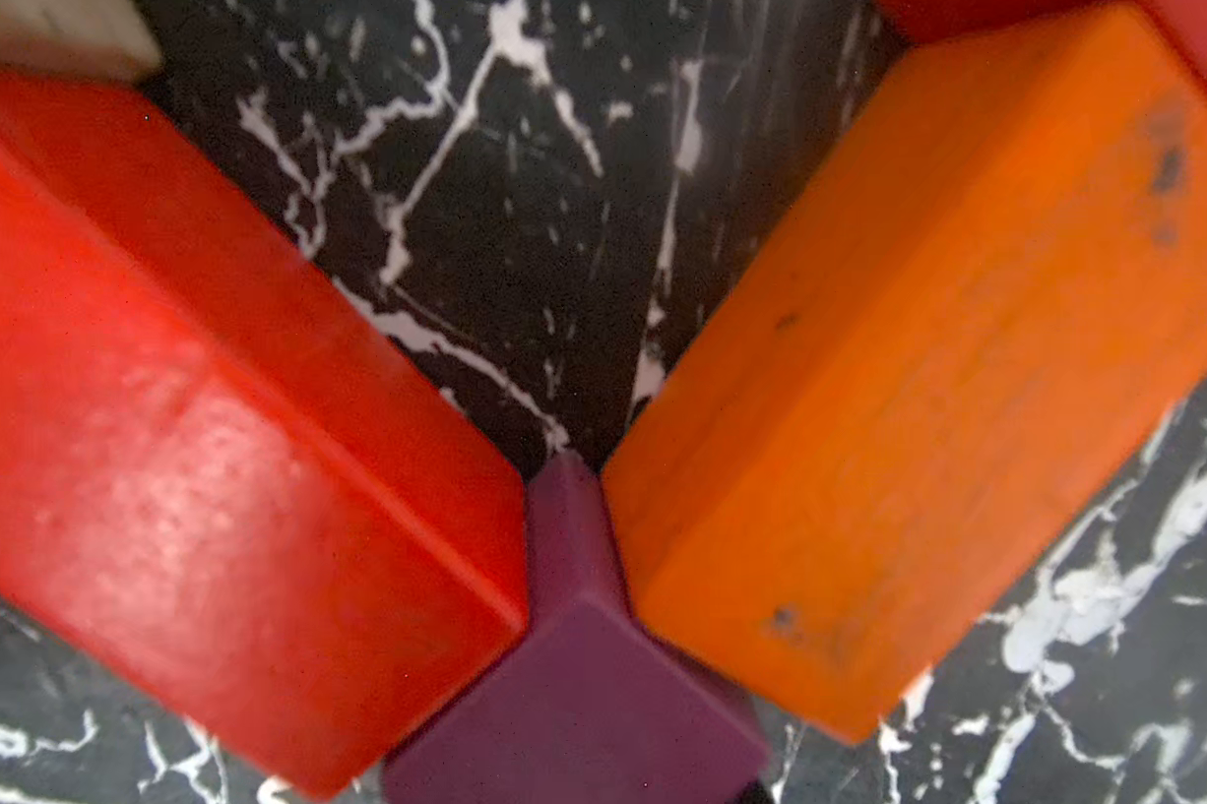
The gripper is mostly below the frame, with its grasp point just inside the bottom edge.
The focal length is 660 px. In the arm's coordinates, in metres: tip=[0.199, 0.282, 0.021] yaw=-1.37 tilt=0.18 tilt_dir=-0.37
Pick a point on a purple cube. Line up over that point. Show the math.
Purple cube: pixel (578, 750)
Spot straight below the gripper: (618, 726)
Error right in the image ≈ -0.009 m
Error up in the image ≈ 0.027 m (measured in the arm's xy plane; from this camera angle, the point appears below the landing spot)
Image right, in the arm's axes = (cos(yaw), sin(yaw)) = (cos(-1.37), sin(-1.37)) = (0.199, -0.980)
Image up, in the arm's axes = (-sin(yaw), cos(yaw)) = (0.980, 0.199)
Move = error right · image right + error up · image up = -0.009 · (0.199, -0.980) + 0.027 · (0.980, 0.199) = (0.025, 0.014) m
Target = tip + move = (0.199, 0.282) + (0.025, 0.014) = (0.224, 0.296) m
Length of the move = √(0.025² + 0.014²) = 0.029 m
Lined up before moving (within 0.02 m)? 0.029 ≥ 0.02, so no
